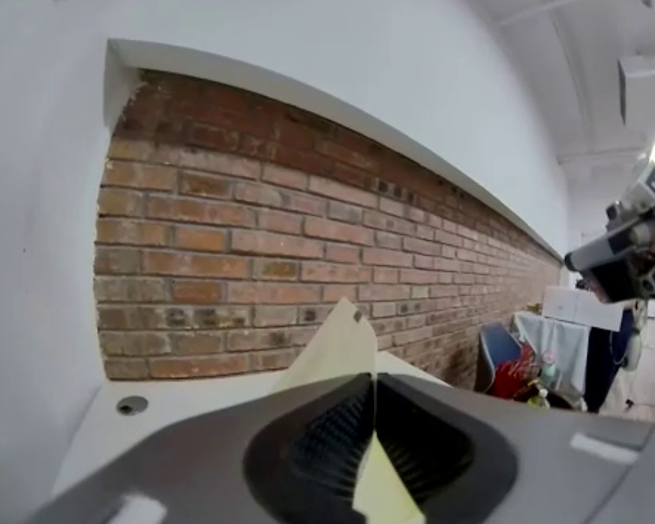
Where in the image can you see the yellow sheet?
[337,345]

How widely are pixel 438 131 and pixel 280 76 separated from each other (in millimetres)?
502

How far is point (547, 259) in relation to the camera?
211.1 cm

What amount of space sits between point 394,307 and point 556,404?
2.750 ft

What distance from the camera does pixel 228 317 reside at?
1.665 feet

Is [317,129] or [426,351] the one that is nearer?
[317,129]

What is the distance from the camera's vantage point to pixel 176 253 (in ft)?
1.48

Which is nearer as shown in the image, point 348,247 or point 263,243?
point 263,243

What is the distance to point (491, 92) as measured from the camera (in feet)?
2.63

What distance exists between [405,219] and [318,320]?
0.46 metres

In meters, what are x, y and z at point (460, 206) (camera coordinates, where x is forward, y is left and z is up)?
(0.927, -0.628, 0.274)

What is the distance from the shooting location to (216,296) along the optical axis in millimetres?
494

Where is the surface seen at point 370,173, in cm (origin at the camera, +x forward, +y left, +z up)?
(67.2, -13.0, 28.2)

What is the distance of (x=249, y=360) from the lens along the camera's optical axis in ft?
1.74

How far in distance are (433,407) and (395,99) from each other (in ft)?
2.23

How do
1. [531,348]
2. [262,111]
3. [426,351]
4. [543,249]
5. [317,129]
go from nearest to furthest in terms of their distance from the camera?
1. [262,111]
2. [317,129]
3. [426,351]
4. [531,348]
5. [543,249]

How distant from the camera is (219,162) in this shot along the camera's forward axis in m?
0.48

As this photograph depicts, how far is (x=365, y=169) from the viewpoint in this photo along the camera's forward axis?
0.66 m
